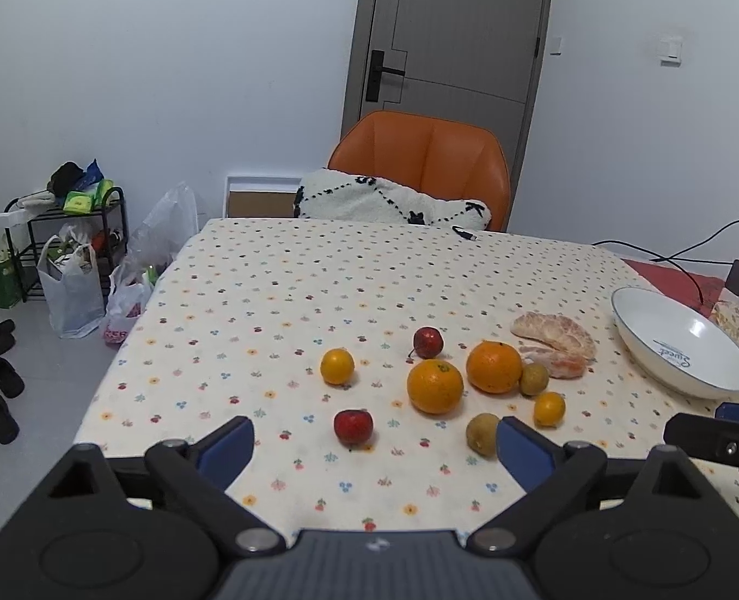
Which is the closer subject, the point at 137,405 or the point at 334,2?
the point at 137,405

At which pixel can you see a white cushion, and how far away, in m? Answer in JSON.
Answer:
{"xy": [382, 206], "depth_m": 0.958}

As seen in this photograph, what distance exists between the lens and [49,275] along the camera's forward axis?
133.0 cm

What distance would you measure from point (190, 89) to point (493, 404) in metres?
1.77

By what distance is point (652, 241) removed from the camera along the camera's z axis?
106.5 cm

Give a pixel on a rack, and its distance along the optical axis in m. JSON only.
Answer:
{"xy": [75, 214], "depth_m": 1.400}

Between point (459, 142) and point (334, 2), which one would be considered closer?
point (459, 142)

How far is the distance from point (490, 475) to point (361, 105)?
5.608 ft

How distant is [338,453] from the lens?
0.775ft

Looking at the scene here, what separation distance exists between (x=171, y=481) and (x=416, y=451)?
0.20 metres

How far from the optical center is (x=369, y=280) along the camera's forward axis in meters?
0.45

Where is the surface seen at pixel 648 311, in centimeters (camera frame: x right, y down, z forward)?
(35.9, 1.0, 43.2)

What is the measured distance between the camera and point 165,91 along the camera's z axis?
4.737 feet

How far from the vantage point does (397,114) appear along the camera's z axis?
106.4cm

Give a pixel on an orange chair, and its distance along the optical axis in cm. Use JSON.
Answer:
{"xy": [425, 168], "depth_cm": 106.9}

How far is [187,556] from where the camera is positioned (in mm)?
49

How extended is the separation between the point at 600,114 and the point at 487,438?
1.54m

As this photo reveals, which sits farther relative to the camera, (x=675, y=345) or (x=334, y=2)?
(x=334, y=2)

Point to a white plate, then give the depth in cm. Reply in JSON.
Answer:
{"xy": [681, 342], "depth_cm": 40.1}

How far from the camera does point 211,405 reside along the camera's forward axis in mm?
255

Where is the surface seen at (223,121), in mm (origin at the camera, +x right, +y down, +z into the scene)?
(-637, -788, 1573)
